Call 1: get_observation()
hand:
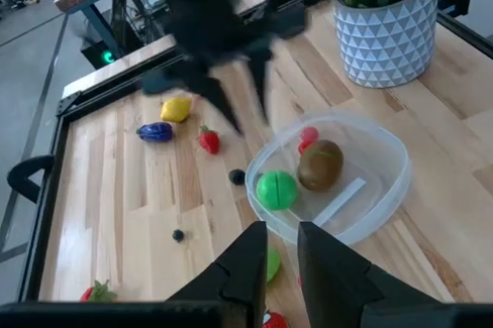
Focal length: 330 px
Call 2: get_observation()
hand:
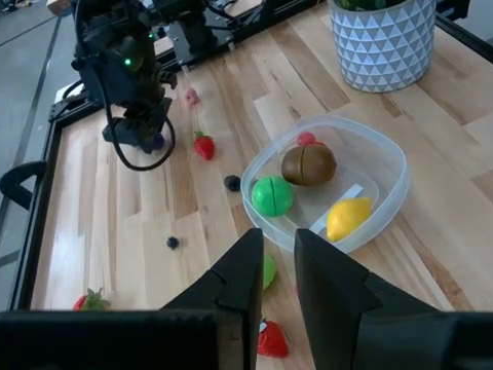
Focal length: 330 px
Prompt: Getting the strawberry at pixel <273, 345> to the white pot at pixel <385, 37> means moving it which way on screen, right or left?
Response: right

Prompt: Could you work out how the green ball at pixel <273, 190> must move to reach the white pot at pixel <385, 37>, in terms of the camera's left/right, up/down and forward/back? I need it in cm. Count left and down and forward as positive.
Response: -14.0, -18.8, 3.2

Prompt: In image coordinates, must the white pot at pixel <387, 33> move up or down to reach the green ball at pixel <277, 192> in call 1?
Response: down

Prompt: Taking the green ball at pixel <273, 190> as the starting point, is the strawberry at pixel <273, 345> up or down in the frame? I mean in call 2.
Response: down

